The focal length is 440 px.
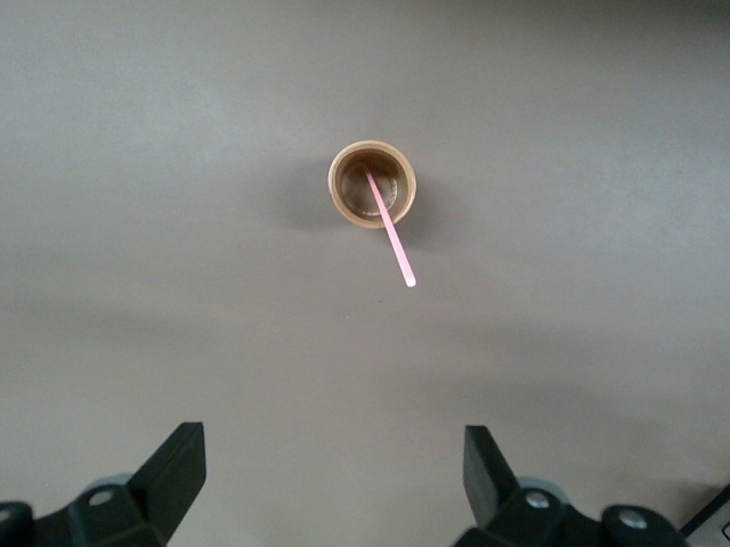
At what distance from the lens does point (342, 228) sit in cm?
54.3

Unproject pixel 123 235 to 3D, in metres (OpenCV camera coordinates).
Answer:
(-0.305, -0.050, 0.547)

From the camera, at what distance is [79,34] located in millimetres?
510

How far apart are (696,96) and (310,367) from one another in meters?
0.570

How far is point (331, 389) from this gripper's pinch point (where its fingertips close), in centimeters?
42.5

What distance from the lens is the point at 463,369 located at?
57.1 centimetres

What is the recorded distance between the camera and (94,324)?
56.6cm

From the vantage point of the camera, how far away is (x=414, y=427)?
585 mm

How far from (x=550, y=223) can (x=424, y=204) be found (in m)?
0.156

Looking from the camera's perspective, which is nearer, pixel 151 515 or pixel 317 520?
pixel 151 515

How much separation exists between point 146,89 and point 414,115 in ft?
1.048

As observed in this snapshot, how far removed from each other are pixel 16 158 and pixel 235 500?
0.521 meters

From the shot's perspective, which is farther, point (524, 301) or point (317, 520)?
point (317, 520)

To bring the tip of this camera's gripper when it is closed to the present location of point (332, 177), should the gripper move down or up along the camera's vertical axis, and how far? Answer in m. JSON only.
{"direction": "up", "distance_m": 0.151}

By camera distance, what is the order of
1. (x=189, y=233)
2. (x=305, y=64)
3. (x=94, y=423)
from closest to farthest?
1. (x=305, y=64)
2. (x=189, y=233)
3. (x=94, y=423)

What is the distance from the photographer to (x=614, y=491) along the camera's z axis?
1.958 ft

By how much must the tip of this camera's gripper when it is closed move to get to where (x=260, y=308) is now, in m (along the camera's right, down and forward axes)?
(-0.125, -0.018, 0.397)

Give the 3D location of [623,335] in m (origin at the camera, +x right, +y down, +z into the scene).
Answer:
(0.327, 0.077, 0.561)

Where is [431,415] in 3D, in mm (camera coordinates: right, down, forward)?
(84, 185, 582)

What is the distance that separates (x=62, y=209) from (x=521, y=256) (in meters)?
0.573

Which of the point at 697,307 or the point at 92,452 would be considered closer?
the point at 697,307

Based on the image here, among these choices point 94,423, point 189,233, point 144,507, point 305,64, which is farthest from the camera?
point 94,423

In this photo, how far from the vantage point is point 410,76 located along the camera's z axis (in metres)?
0.514

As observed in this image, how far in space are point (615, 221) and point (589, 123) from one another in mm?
123

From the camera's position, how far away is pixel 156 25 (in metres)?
0.508

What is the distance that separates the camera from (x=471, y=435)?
142 mm

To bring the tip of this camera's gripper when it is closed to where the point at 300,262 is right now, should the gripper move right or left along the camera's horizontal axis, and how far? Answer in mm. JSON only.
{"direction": "left", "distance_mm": 73}
